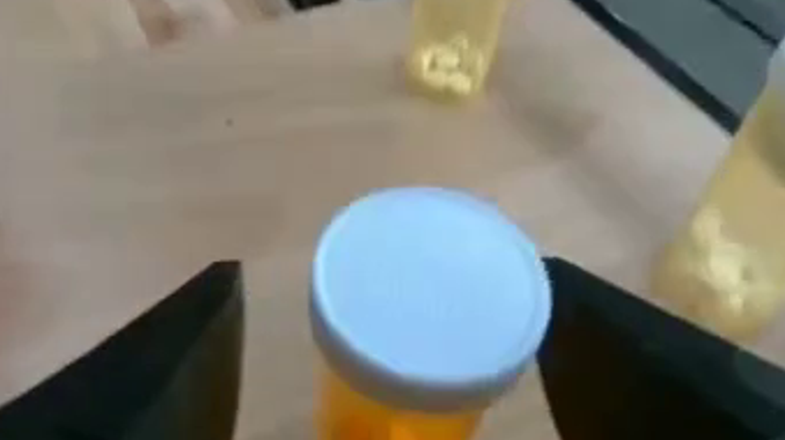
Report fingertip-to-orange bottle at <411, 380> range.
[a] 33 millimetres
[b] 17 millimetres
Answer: a
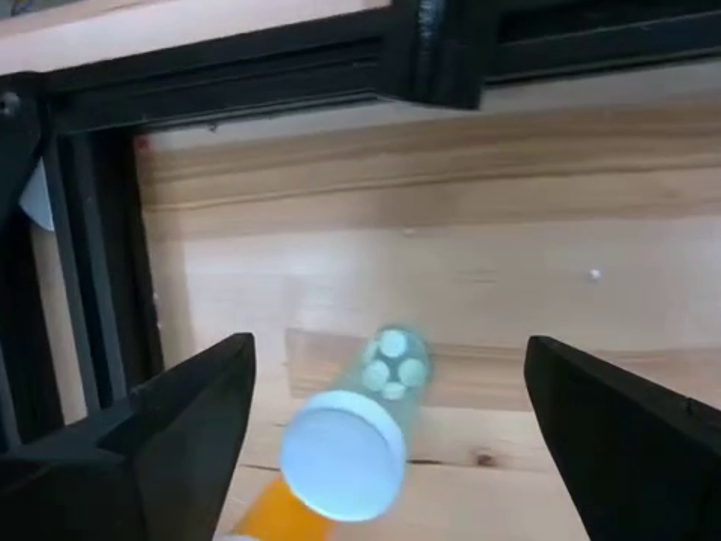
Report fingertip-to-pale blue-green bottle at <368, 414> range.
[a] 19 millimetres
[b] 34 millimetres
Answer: a
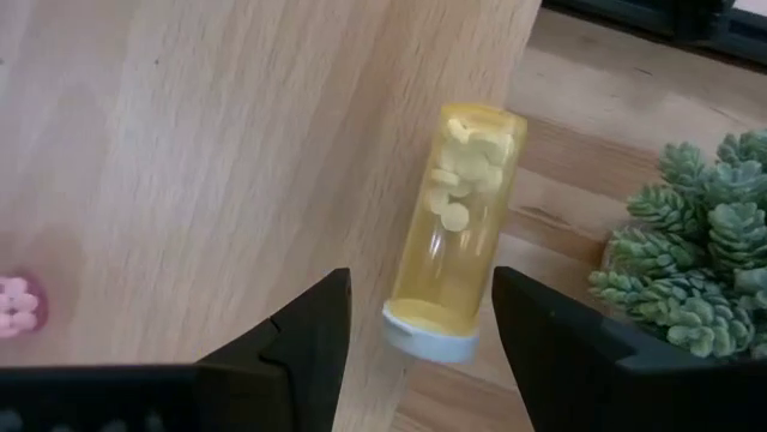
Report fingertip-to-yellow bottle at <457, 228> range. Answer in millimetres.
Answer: 19 millimetres
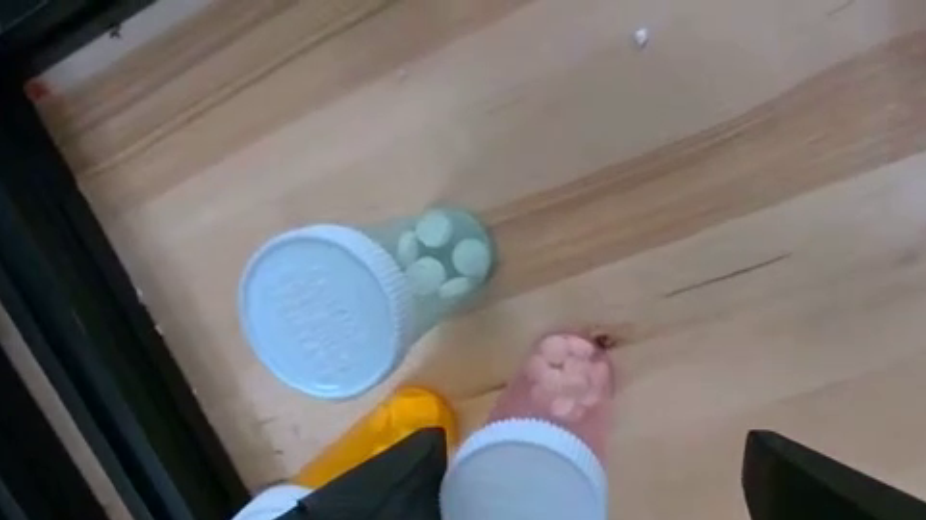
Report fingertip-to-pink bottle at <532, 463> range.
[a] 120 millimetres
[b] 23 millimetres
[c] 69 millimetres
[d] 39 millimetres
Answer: b
